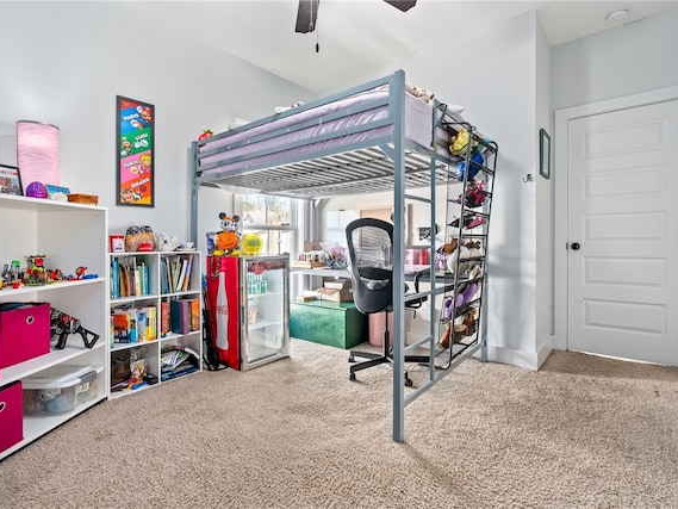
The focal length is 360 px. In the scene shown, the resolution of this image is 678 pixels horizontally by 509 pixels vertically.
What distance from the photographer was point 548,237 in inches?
124

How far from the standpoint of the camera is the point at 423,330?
3.56m

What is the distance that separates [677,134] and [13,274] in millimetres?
4494

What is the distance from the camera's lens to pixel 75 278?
2.23m

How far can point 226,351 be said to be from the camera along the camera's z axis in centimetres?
293

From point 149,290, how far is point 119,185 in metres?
0.81

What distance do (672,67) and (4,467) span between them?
4740mm

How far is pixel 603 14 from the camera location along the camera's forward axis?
2695mm

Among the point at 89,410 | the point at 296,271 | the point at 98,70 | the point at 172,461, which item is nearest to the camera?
the point at 172,461

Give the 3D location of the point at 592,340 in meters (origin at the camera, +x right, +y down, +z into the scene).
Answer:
(2.22, 0.75, 3.07)

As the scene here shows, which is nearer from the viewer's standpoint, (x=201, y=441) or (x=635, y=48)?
(x=201, y=441)

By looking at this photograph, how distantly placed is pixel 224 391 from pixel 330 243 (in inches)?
79.1

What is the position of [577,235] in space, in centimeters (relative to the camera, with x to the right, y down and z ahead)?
(211, -17, 311)

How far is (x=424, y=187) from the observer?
11.6 ft

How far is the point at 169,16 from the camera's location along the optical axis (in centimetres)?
289

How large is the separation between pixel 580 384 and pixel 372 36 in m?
3.17

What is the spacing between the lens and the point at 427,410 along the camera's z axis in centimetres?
207

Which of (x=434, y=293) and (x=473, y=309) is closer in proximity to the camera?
(x=434, y=293)

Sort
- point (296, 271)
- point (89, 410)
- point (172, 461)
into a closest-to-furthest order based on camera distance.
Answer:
point (172, 461), point (89, 410), point (296, 271)

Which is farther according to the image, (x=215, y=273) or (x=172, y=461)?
(x=215, y=273)

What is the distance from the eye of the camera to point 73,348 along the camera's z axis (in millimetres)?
2179

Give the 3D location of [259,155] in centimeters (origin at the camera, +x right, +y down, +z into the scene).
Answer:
(-55, -68, 254)

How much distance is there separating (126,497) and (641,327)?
11.8 feet
